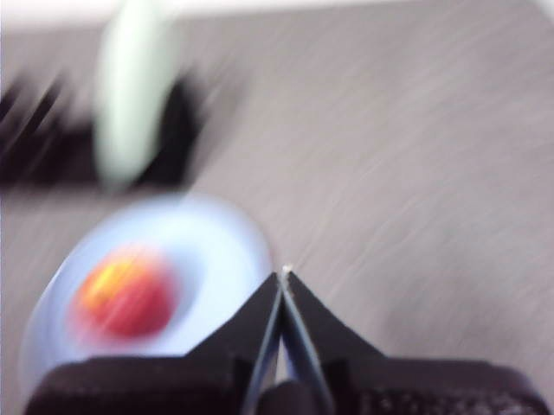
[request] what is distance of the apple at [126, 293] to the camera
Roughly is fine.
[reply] 29 centimetres
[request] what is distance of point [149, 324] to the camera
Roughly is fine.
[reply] 31 centimetres
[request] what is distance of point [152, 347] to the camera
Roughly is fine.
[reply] 34 centimetres
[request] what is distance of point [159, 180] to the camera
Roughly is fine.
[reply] 43 centimetres
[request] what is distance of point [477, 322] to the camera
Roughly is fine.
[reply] 33 centimetres
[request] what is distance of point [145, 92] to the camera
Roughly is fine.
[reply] 34 centimetres
